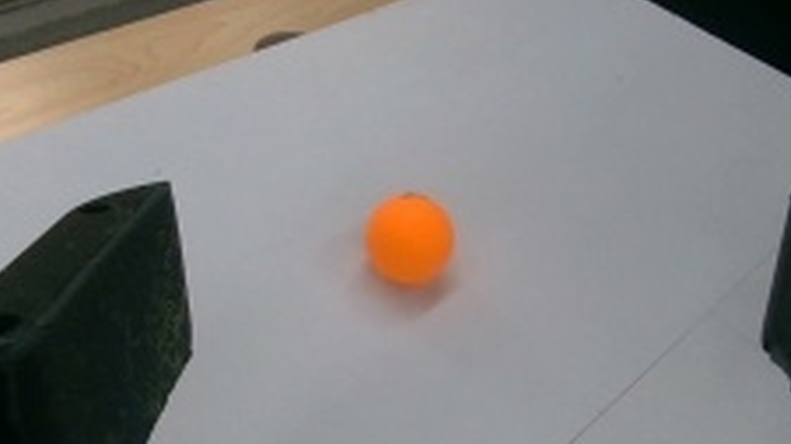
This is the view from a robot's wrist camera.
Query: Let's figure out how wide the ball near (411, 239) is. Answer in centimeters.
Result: 4
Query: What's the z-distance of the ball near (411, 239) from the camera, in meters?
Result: 0.33
